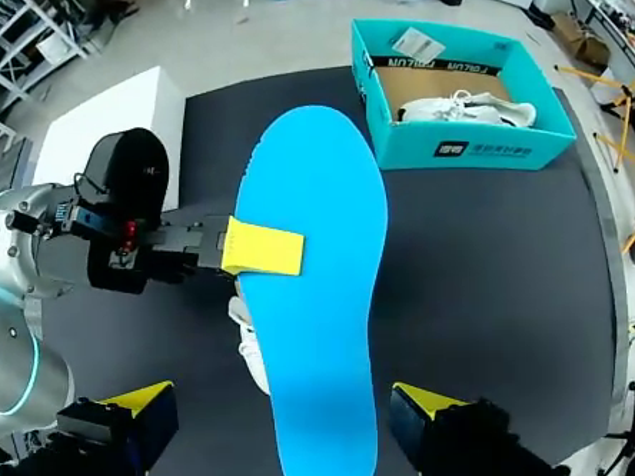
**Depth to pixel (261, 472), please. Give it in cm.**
Roughly 42.7 centimeters

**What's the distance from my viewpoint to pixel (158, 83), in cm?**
Roughly 49.5 centimeters

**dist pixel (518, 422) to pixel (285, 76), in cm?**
Roughly 90.6 centimeters

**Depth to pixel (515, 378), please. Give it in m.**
Roughly 0.443 meters

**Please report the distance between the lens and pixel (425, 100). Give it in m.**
Roughly 0.526 meters

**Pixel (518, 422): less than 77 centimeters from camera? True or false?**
True

